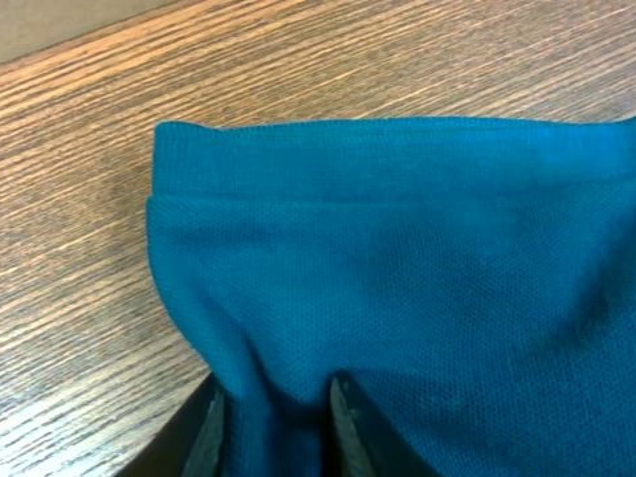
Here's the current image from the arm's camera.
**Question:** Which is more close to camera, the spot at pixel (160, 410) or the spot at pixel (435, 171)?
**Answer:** The spot at pixel (160, 410)

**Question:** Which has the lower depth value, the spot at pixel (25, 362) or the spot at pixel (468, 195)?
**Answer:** The spot at pixel (25, 362)

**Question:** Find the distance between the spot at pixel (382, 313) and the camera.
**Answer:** 10.7 centimetres

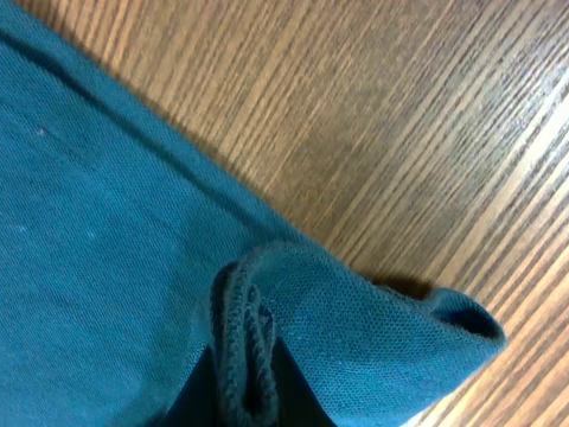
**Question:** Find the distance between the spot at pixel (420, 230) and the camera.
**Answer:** 12.7 centimetres

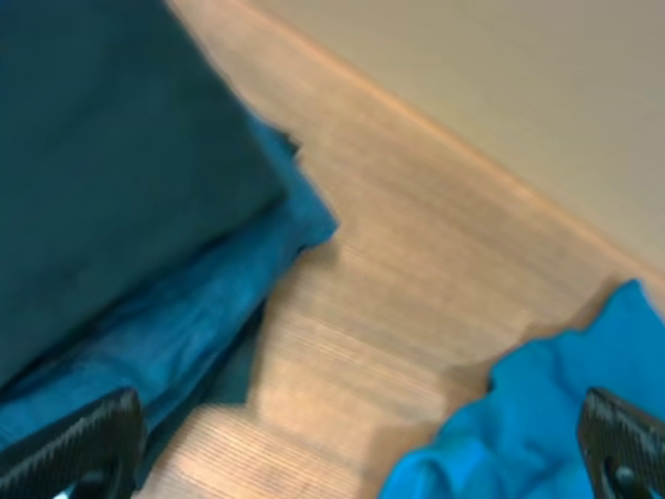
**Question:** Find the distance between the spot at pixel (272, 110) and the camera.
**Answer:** 40.8 centimetres

